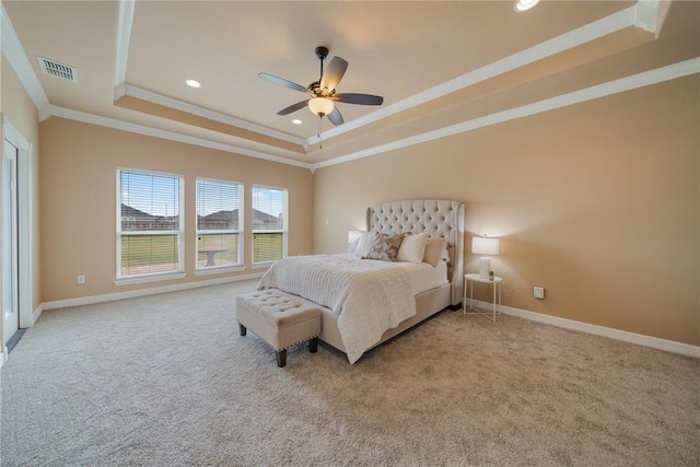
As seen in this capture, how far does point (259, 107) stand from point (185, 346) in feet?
11.3

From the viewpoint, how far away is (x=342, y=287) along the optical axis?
2539 millimetres

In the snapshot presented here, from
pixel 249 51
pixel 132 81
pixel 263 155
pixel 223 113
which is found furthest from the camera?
pixel 263 155

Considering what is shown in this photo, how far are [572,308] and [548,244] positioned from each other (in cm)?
81

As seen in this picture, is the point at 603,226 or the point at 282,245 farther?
the point at 282,245

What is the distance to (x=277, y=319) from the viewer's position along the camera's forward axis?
2.29m

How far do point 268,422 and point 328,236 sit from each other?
489 centimetres

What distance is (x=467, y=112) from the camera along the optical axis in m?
3.57

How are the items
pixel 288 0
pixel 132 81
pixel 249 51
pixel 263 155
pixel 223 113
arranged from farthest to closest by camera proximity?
1. pixel 263 155
2. pixel 223 113
3. pixel 132 81
4. pixel 249 51
5. pixel 288 0

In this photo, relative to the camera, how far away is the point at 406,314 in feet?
9.37

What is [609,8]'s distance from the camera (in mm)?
2189

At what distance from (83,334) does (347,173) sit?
4.89m

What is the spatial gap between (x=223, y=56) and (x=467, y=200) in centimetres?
370

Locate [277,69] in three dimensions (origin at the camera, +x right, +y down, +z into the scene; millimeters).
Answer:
(-850, -1918, 3070)

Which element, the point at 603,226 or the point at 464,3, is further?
the point at 603,226

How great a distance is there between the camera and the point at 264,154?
229 inches

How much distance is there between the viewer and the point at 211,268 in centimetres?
528

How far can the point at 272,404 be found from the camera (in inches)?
73.9

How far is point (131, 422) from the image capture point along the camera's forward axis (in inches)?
66.3

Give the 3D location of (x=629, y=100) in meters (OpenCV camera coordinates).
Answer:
(3.00, -1.43, 2.82)

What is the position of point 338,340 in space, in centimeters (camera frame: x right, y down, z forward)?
(-11, 100, 244)

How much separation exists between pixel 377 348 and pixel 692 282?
3133 mm

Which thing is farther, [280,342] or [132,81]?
[132,81]
